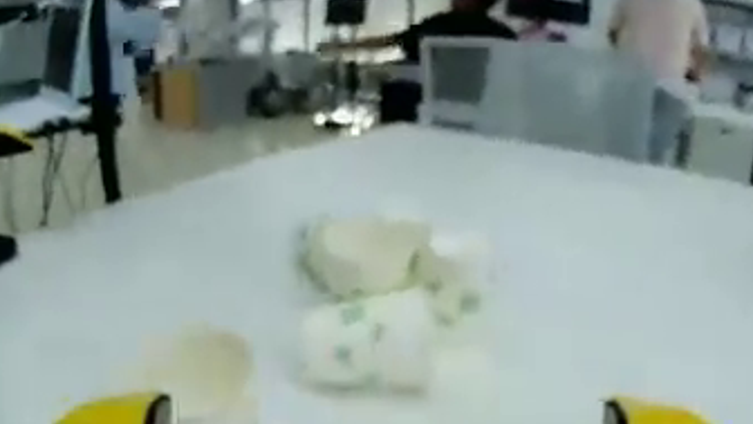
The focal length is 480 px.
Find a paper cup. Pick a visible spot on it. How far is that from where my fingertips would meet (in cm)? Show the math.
Where the fingertips would meet: at (417, 388), depth ≈ 12.8 cm
Paper cup: at (368, 342), depth ≈ 29.1 cm
Ahead = object depth - fingertip depth = 29.1 - 12.8 = 16.3 cm
Right of the fingertips ≈ -1.7 cm
Down from the fingertips ≈ 3.8 cm
Distance = √(ahead² + right² + down²) = √(16.3² + (-1.7)² + 3.8²) = 16.8 cm
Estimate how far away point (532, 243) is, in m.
0.557
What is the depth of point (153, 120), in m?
5.355
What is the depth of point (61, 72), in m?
0.604
